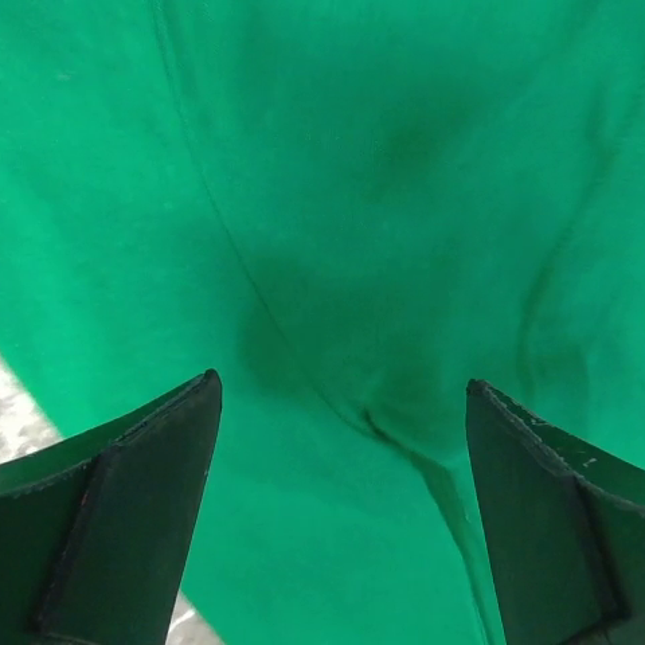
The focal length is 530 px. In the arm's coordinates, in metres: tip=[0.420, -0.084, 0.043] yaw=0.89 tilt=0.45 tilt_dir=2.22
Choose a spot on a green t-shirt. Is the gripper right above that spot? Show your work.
Green t-shirt: at (356, 207)
Spot straight below the gripper: (335, 339)
Gap right in the picture ≈ 0.008 m
Gap up in the picture ≈ 0.045 m
Picture right, in the arm's axes = (cos(yaw), sin(yaw)) = (cos(0.89), sin(0.89)) = (0.629, 0.777)
Picture up, in the arm's axes = (-sin(yaw), cos(yaw)) = (-0.777, 0.629)
Move = gap right · picture right + gap up · picture up = 0.008 · (0.629, 0.777) + 0.045 · (-0.777, 0.629) = (-0.030, 0.035) m
Goal = tip + move = (0.420, -0.084) + (-0.030, 0.035) = (0.390, -0.049) m
Distance to move = √((-0.030)² + 0.035²) = 0.046 m
Lined up (within 0.02 m)? 0.046 ≥ 0.02, so no
